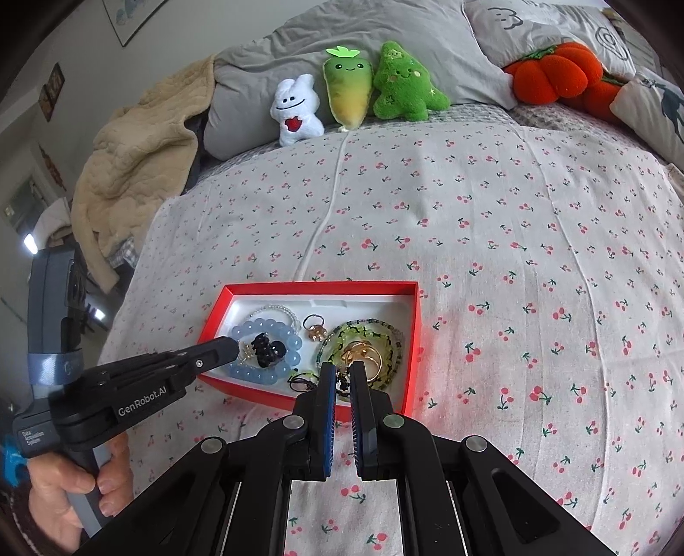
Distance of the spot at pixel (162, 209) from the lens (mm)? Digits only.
625
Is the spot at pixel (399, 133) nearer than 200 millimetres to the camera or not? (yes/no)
No
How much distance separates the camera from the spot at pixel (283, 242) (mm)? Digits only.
337
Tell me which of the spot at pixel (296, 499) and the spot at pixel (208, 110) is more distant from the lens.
spot at pixel (208, 110)
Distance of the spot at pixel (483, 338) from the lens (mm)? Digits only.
187
